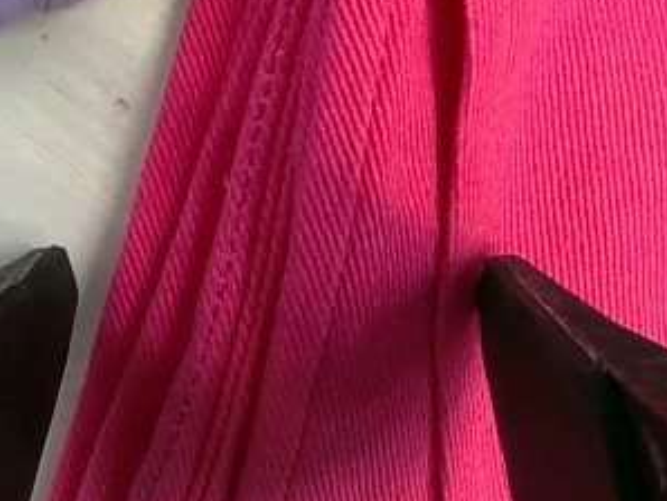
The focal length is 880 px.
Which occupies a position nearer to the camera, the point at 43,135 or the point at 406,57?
the point at 406,57

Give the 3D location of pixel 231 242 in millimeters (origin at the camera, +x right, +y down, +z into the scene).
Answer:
(-15, -1, 134)

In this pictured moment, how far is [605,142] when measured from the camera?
0.146 metres

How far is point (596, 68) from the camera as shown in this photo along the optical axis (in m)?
0.142

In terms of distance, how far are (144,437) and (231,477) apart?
1.6 cm

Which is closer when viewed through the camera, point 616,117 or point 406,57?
point 406,57

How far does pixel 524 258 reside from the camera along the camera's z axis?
0.490ft

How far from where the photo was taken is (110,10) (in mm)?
142

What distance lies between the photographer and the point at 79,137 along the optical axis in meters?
0.146

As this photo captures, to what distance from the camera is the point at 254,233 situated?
13.4 centimetres

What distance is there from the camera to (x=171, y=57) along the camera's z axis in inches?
5.77

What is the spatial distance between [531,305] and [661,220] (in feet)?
0.158

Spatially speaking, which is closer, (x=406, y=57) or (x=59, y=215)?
(x=406, y=57)

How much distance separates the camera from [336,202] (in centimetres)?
12.6

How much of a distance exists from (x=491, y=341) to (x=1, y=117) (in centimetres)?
8.7

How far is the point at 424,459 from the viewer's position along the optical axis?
6.01 inches

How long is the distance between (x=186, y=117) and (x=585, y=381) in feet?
0.254

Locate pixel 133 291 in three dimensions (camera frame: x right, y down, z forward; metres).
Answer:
(-0.033, 0.007, 0.146)

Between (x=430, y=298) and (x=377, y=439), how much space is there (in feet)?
0.084

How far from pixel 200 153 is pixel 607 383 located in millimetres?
76

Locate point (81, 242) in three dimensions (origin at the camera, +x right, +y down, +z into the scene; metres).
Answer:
(-0.044, -0.001, 0.151)
